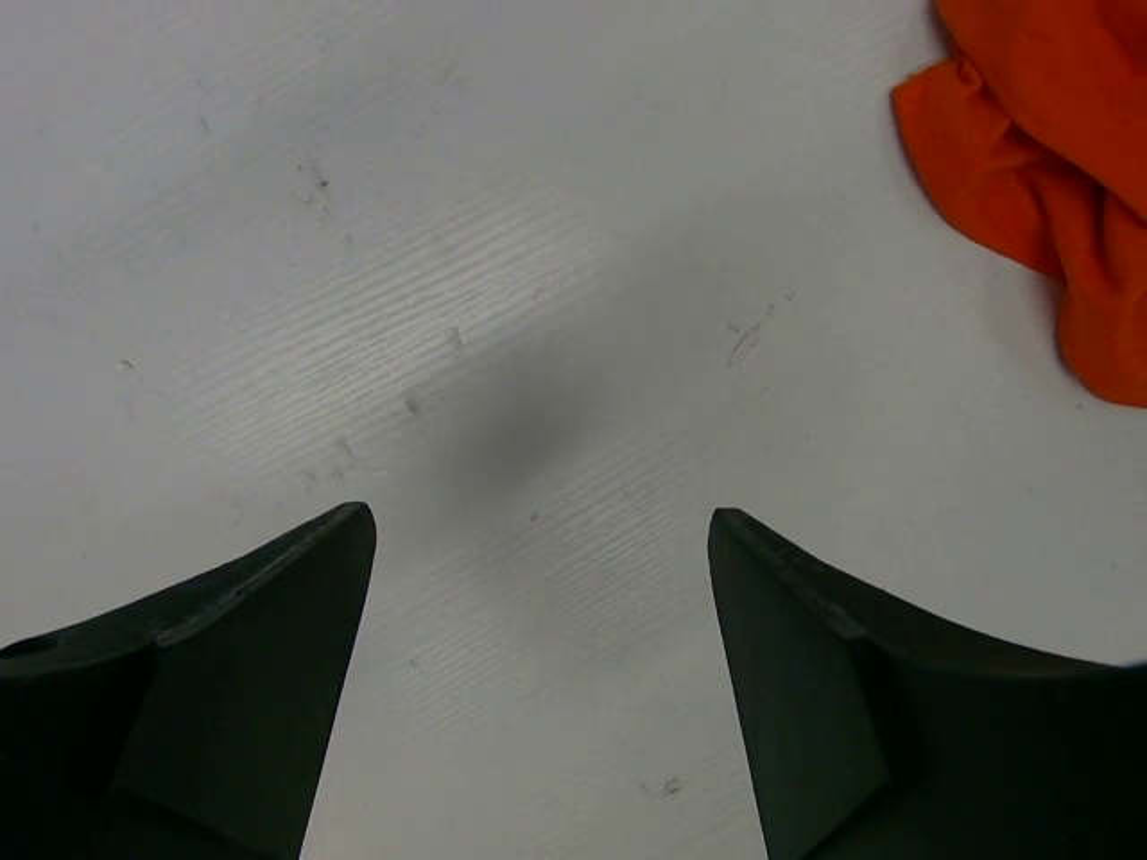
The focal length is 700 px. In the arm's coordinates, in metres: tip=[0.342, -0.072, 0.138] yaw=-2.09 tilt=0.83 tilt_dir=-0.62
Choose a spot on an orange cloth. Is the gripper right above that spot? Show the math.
Orange cloth: at (1026, 126)
Going straight down, the gripper lands at: (517, 466)
Gap right in the picture ≈ 0.172 m
Gap up in the picture ≈ 0.121 m
Picture right, in the arm's axes = (cos(yaw), sin(yaw)) = (cos(-2.09), sin(-2.09)) = (-0.496, -0.868)
Picture up, in the arm's axes = (-sin(yaw), cos(yaw)) = (0.868, -0.496)
Move = gap right * picture right + gap up * picture up = 0.172 * (-0.496, -0.868) + 0.121 * (0.868, -0.496) = (0.020, -0.209) m
Target = tip + move = (0.342, -0.072) + (0.020, -0.209) = (0.362, -0.281) m
Length of the move = sqrt(0.020^2 + (-0.209)^2) = 0.210 m
Lined up (within 0.02 m)? 0.210 >= 0.02, so no
